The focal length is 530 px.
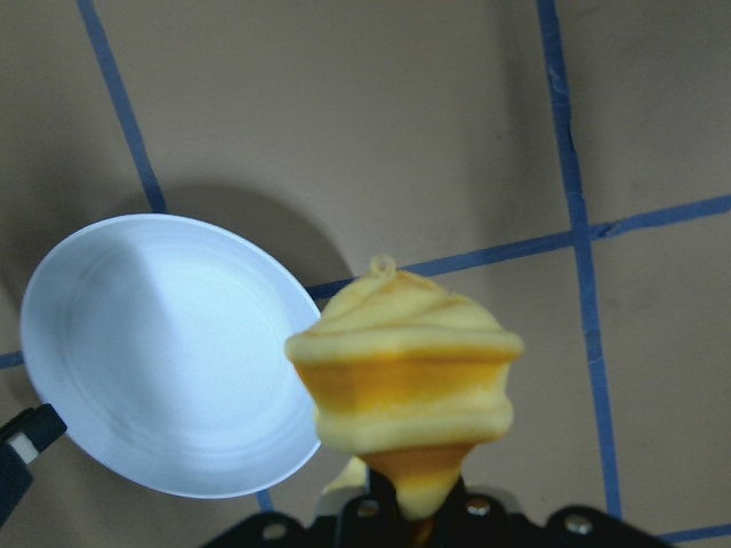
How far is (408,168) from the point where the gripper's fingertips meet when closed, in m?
0.19

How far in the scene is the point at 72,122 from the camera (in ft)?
1.02

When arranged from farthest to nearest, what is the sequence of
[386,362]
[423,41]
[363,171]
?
[363,171]
[423,41]
[386,362]

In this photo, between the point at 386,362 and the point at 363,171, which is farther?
the point at 363,171

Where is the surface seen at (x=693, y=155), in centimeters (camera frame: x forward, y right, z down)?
(29.8, 18.3, -6.7)

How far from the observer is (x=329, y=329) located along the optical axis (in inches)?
5.17

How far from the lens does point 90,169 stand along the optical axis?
31.8 centimetres

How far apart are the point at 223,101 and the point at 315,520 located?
0.817ft

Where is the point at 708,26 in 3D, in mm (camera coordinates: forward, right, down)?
(277, 179, -130)

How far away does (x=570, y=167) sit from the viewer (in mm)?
303

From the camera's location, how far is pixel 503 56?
0.942 feet

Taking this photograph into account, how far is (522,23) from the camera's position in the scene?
28.2 centimetres

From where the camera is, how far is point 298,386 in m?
0.35

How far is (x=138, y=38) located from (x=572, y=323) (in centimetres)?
30.5

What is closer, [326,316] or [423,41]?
[326,316]

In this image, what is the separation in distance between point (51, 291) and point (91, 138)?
0.314 ft

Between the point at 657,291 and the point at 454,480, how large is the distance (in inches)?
9.99

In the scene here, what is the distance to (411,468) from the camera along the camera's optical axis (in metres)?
0.12

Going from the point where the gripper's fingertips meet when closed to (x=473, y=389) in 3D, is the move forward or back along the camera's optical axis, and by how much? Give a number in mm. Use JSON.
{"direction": "back", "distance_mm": 33}

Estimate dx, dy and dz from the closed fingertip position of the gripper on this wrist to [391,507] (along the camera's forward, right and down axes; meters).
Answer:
(-0.044, -0.007, -0.007)

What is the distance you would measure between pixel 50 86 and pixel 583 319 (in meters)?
0.35

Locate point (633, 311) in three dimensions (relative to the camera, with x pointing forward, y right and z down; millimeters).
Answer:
(329, 164, 23)

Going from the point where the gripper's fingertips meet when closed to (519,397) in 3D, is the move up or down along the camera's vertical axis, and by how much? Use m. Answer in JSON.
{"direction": "down", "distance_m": 0.024}

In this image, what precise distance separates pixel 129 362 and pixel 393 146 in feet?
0.74

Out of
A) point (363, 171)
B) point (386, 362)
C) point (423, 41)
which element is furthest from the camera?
point (363, 171)

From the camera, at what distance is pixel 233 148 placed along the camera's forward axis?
310 millimetres

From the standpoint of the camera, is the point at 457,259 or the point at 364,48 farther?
the point at 457,259
